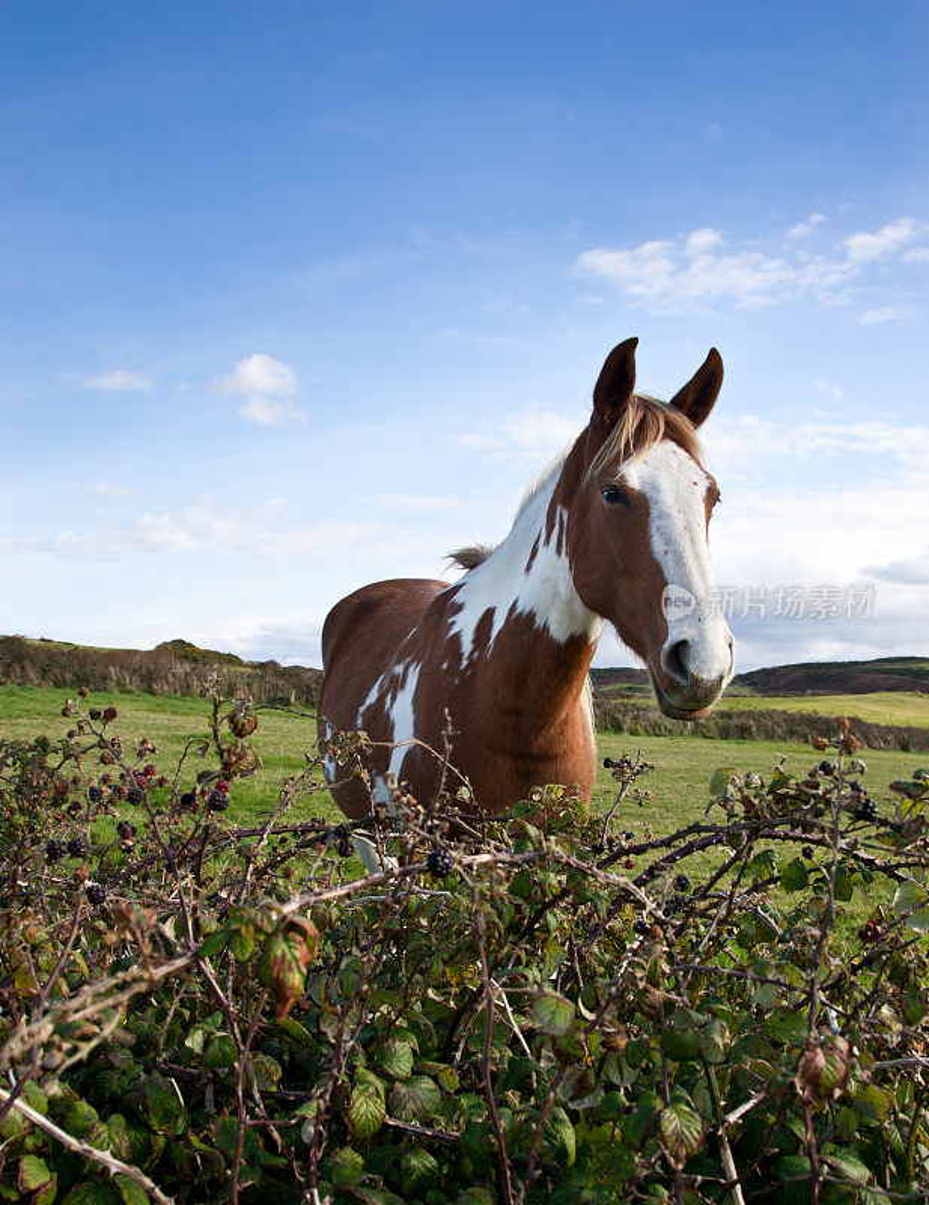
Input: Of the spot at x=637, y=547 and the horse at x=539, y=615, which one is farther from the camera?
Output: That would be the horse at x=539, y=615.
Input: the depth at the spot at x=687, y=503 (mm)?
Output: 1496 millimeters or so.
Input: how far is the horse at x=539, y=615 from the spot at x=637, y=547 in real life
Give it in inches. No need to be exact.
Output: Best guess: 12 inches.
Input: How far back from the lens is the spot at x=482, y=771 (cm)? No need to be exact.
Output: Around 173 centimeters.
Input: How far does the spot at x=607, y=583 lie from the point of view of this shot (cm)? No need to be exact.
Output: Close to 156 centimeters.
